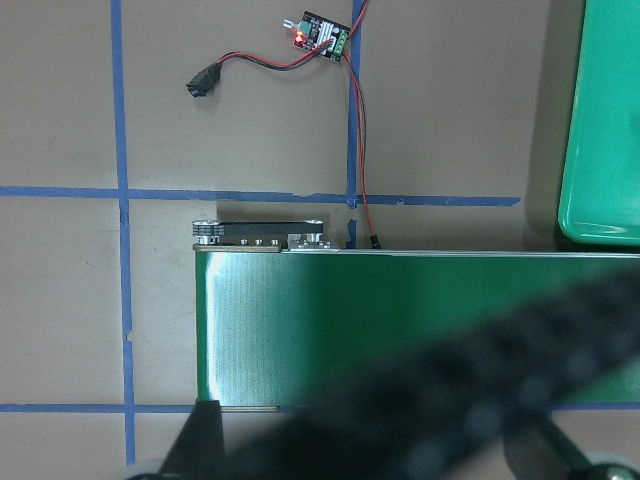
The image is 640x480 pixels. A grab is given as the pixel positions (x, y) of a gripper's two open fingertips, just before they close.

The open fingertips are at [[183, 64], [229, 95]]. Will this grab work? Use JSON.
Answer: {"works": true}

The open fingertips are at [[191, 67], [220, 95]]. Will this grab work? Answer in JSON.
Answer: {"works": true}

